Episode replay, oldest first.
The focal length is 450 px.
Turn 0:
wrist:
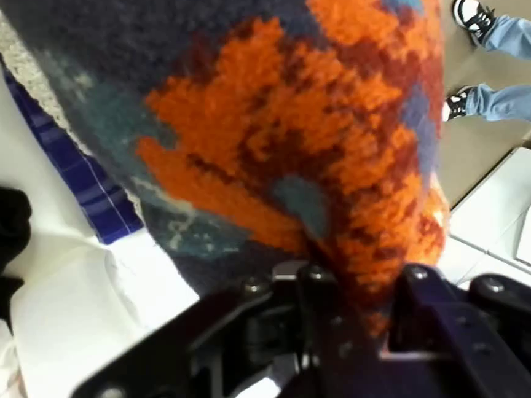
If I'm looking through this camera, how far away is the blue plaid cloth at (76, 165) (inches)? 14
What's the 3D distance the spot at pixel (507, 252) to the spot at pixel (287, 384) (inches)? 91
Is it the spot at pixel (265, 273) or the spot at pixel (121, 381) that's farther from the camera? spot at pixel (265, 273)
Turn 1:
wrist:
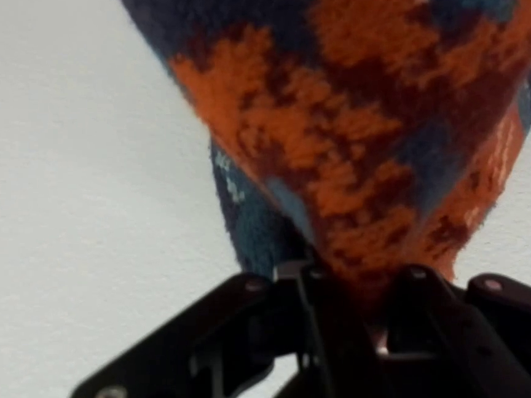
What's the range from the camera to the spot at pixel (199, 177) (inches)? 20
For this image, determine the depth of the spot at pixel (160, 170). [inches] 20
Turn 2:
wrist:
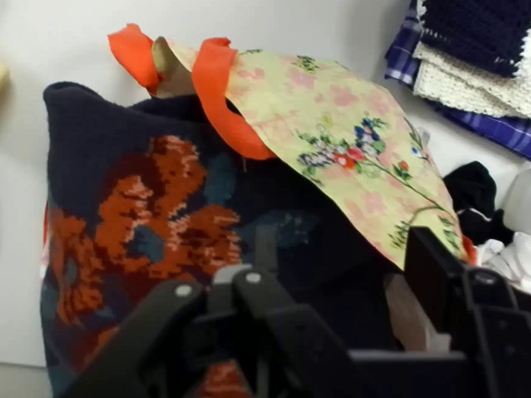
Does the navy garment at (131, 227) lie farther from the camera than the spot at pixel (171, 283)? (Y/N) Y
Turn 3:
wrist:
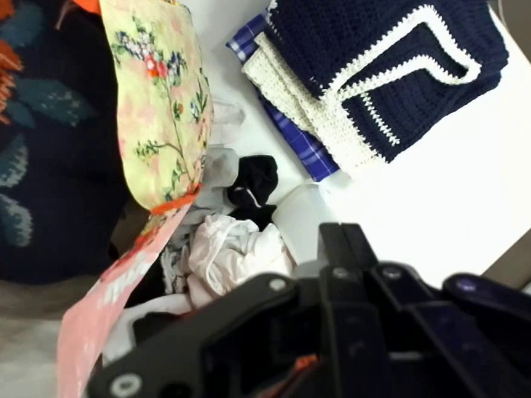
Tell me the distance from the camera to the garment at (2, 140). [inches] 16
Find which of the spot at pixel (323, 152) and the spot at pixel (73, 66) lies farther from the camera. spot at pixel (323, 152)
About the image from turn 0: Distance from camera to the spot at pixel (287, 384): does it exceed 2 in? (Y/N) Y
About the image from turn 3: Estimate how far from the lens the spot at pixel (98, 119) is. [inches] 17
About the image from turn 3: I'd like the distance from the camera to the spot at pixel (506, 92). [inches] 29
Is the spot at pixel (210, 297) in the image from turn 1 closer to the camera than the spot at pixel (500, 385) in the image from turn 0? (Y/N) N
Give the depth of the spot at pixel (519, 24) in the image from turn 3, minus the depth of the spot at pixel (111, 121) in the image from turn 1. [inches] 44
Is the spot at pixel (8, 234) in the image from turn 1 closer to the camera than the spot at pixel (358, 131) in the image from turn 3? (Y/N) Y
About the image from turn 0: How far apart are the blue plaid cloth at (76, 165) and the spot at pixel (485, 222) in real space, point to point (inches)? 90
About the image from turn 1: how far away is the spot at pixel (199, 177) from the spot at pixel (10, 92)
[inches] 12
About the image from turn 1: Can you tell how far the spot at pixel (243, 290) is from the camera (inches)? 5
